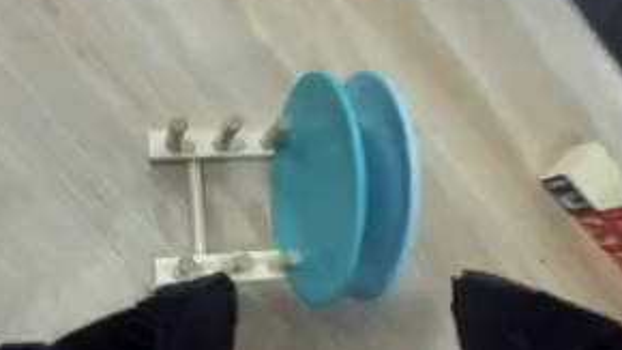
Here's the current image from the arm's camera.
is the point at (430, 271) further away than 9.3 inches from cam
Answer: yep
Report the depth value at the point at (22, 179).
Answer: It's about 16.5 inches away.
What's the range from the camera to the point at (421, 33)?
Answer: The camera is 18.8 inches from the point at (421, 33).
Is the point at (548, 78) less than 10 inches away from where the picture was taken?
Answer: nope
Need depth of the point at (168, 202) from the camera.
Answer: Roughly 17.0 inches.
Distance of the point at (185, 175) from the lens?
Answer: Approximately 17.2 inches.
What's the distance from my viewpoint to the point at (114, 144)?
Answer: Around 17.0 inches.
